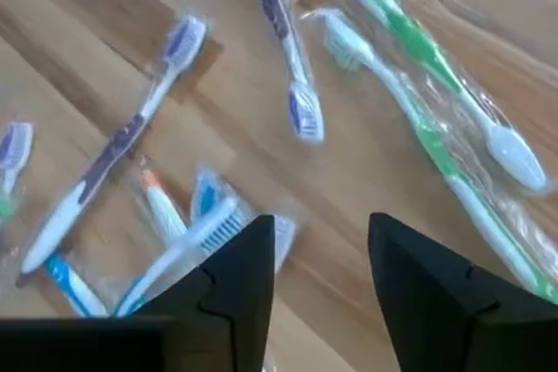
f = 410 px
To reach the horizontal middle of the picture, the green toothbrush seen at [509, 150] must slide left.
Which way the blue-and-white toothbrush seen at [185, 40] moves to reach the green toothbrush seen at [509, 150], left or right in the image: right.
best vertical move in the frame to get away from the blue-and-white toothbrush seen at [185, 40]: down
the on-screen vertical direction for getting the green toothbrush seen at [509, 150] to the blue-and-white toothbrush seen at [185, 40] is up
